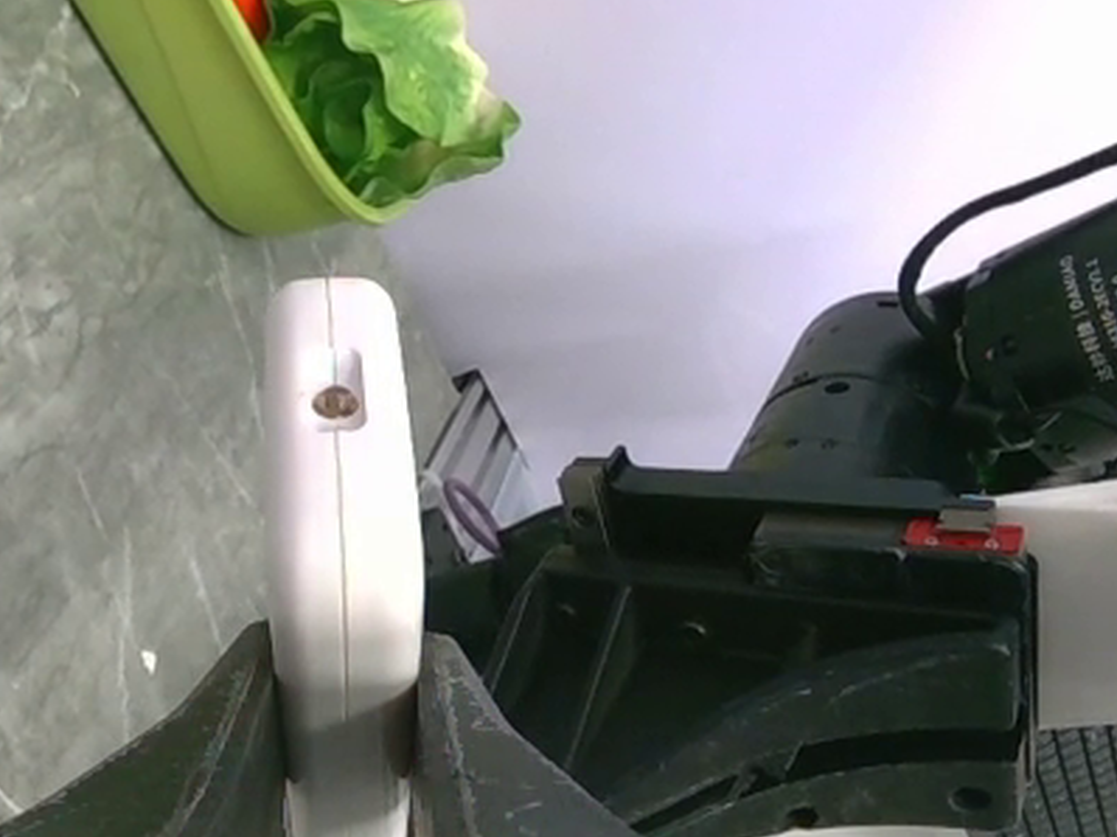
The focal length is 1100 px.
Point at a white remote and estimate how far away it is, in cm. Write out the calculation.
Pixel: (340, 504)
Endpoints: (272, 637), (421, 634)
Size in the image = √((421 − 272)² + (637 − 634)²) = 149 px
Physical size ≈ 1.6 cm
Depth = focal length × physical size ÷ size in the image = 1100 × 1.6 ÷ 149 = 11.8 cm
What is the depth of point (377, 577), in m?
0.115
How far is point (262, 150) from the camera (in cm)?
51.8
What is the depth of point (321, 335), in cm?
13.1
